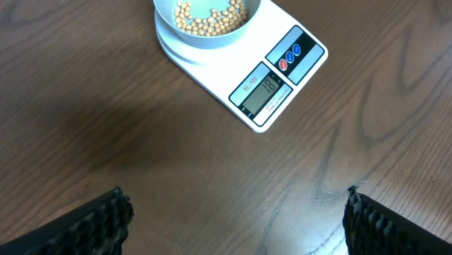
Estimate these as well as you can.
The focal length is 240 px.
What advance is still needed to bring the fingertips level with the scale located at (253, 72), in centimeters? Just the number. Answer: 23.3
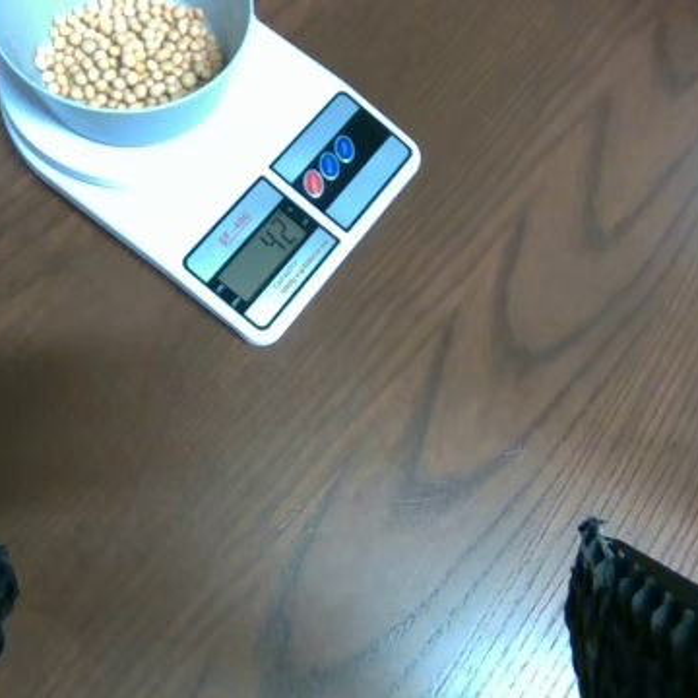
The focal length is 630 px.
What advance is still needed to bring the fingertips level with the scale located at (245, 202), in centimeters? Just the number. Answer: 26.4
